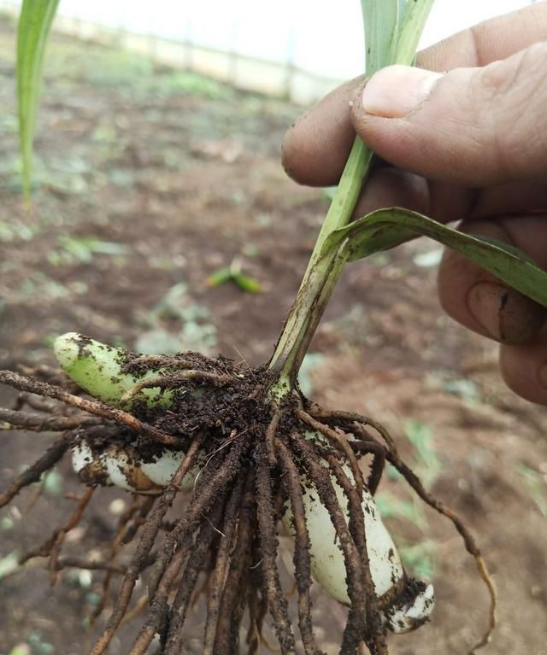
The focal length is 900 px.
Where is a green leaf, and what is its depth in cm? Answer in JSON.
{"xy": [235, 278], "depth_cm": 87.5}
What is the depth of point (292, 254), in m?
0.968
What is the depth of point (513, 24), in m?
0.480
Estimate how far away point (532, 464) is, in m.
0.637
